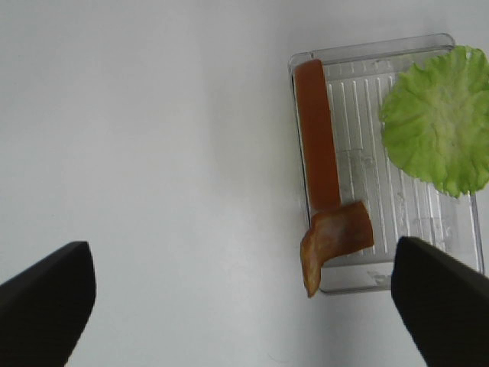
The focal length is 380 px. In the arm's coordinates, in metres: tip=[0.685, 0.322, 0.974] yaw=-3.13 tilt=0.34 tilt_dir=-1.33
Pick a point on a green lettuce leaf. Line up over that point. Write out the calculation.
Green lettuce leaf: pixel (435, 108)
Where the gripper would land: (258, 191)
Gap right in the picture ≈ 0.149 m
Gap up in the picture ≈ 0.076 m
Picture right, in the arm's axes = (cos(yaw), sin(yaw)) = (cos(-3.13), sin(-3.13)) = (-1.000, -0.012)
Picture up, in the arm's axes = (-sin(yaw), cos(yaw)) = (0.012, -1.000)
Move = gap right × picture right + gap up × picture up = 0.149 × (-1.000, -0.012) + 0.076 × (0.012, -1.000) = (-0.148, -0.078) m
Goal = tip + move = (0.685, 0.322) + (-0.148, -0.078) = (0.537, 0.244) m
Distance to move = √((-0.148)² + (-0.078)²) = 0.167 m
Lined up before the move (within 0.02 m)? 0.167 ≥ 0.02, so no
